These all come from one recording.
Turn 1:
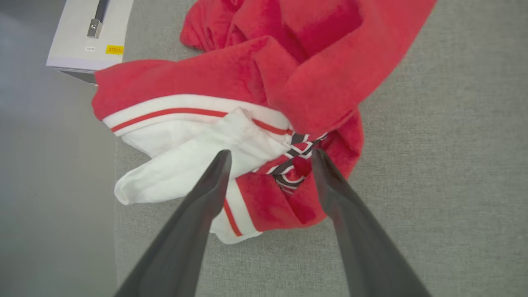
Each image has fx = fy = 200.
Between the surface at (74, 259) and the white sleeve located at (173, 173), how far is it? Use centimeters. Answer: 81.2cm
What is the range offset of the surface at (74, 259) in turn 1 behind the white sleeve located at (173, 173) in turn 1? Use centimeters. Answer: 47.8cm
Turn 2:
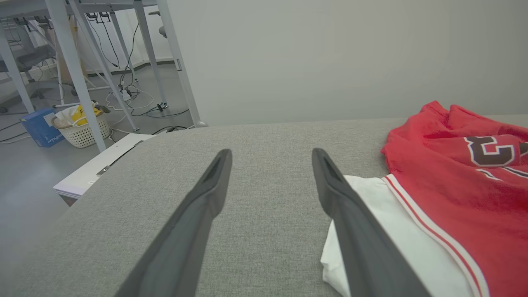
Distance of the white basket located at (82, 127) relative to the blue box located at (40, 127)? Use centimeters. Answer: 30.2cm
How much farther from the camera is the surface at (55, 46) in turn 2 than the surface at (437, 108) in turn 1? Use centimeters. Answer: 155.1cm
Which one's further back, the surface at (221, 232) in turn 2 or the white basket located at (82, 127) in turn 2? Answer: the white basket located at (82, 127) in turn 2
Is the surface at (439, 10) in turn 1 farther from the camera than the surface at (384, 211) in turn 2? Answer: nope
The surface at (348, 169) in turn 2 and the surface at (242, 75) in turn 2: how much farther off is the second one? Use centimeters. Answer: 33.5cm
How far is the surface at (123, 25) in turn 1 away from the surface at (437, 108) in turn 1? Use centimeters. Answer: 58.8cm
